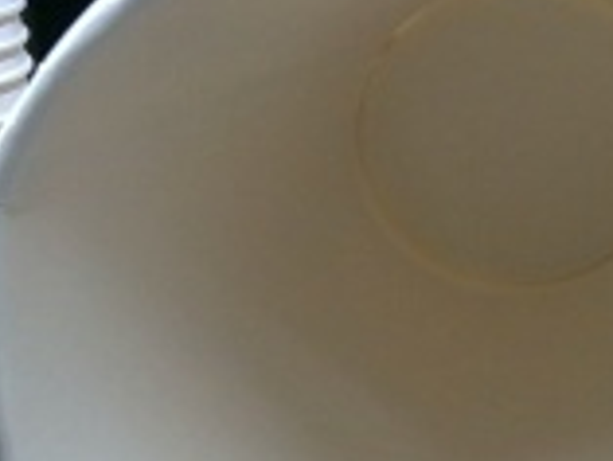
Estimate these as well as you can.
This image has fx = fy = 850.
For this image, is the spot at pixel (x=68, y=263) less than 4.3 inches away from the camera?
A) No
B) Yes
B) Yes

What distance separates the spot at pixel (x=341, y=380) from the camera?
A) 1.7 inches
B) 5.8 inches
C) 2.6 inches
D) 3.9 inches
D) 3.9 inches

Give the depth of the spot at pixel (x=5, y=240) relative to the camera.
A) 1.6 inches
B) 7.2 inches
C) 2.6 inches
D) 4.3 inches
C) 2.6 inches

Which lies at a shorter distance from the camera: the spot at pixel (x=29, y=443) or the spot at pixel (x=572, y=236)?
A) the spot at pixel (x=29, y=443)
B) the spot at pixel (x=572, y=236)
A) the spot at pixel (x=29, y=443)

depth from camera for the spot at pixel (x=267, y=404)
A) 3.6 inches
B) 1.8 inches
A) 3.6 inches

